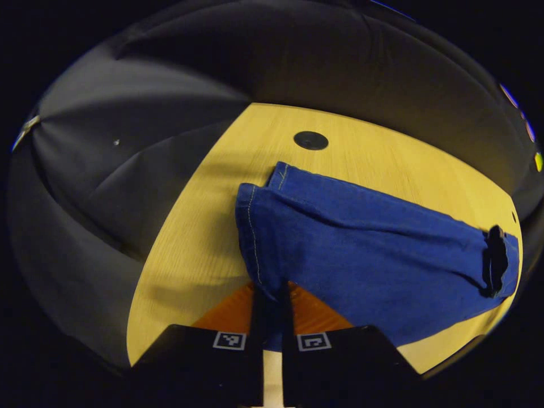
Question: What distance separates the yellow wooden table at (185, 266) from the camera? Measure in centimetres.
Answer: 14.8

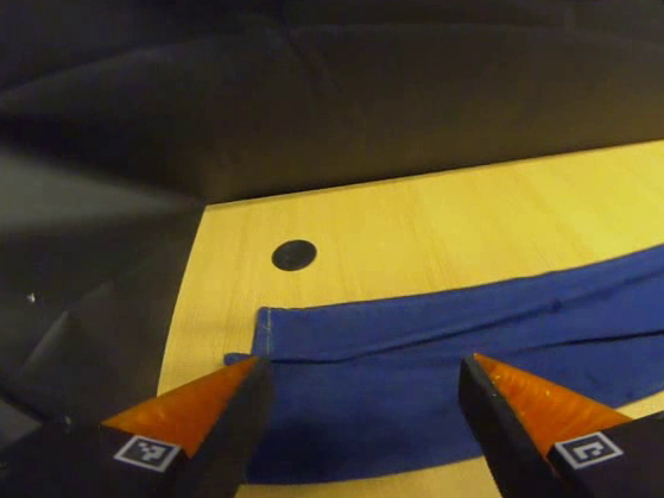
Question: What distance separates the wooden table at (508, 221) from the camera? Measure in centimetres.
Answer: 43.8

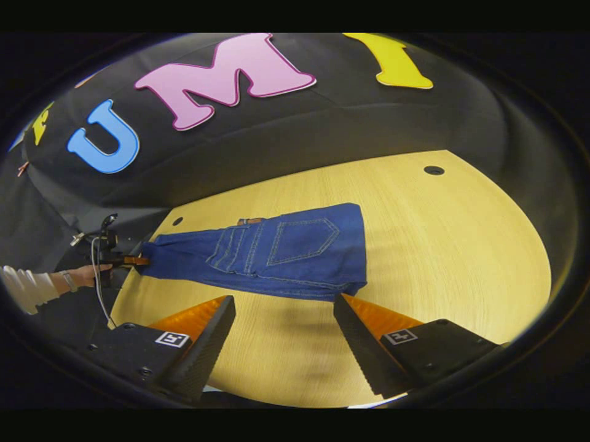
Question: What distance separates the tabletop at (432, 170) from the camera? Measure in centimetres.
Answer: 40.2

